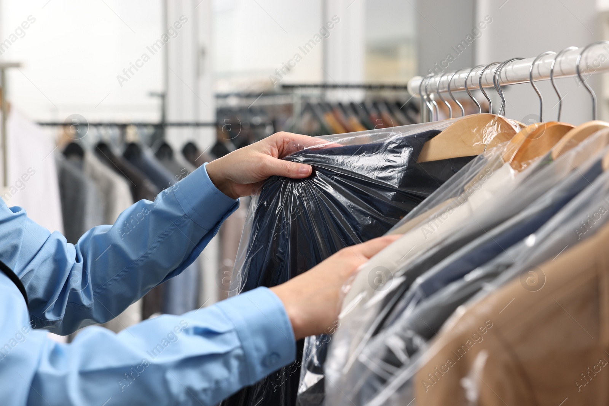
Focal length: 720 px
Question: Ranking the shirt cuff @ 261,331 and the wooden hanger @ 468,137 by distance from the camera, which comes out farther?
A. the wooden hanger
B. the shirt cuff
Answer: A. the wooden hanger

